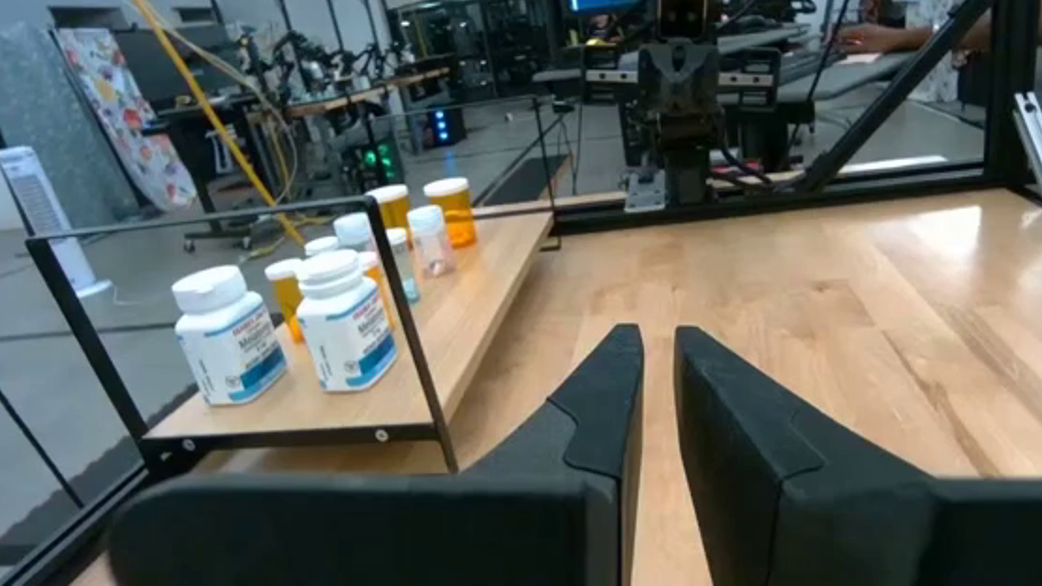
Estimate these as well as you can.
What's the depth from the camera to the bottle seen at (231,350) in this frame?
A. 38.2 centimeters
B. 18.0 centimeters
A
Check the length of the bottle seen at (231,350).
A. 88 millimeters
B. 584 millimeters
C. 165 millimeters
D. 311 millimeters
A
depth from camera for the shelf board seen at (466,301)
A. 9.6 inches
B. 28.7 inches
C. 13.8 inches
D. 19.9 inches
D
